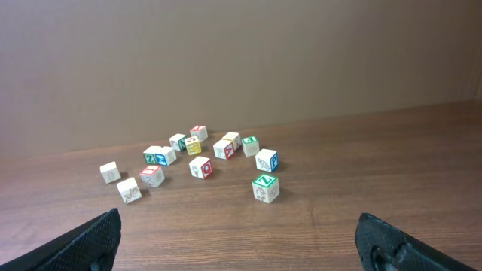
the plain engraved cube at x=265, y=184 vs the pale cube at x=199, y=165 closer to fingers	The plain engraved cube.
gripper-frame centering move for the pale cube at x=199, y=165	Left by 74 mm, down by 170 mm.
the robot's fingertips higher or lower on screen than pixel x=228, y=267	Higher.
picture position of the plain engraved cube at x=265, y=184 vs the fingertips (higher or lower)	Higher.
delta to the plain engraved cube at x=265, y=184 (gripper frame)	Right by 39 mm, down by 151 mm, forward by 235 mm.
